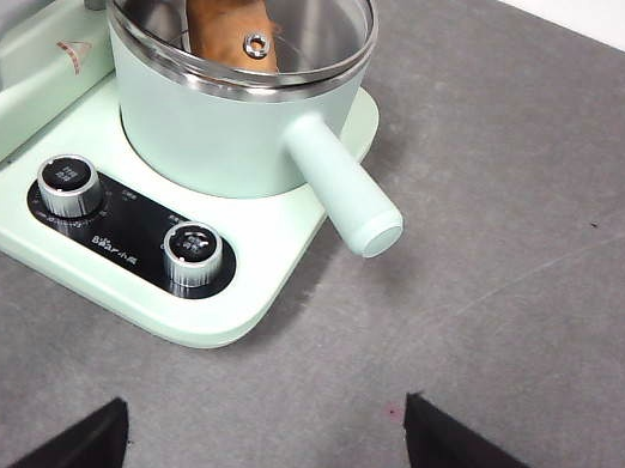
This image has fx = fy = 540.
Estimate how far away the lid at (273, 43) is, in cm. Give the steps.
True size ≈ 13.5 cm
Edges: (126, 43), (374, 43)
Size in pixels = 374 - 126 = 248 px
Depth = focal length · true size / size in pixels = 540 · 13.5 / 248 = 29.4 cm
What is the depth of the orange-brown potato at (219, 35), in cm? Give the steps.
True size ≈ 5.0 cm
Edges: (189, 35), (272, 35)
Size in pixels = 272 - 189 = 83 px
Depth = focal length · true size / size in pixels = 540 · 5.0 / 83 = 32.5 cm
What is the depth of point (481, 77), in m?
0.55
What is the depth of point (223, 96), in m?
0.28
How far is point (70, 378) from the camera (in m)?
0.33
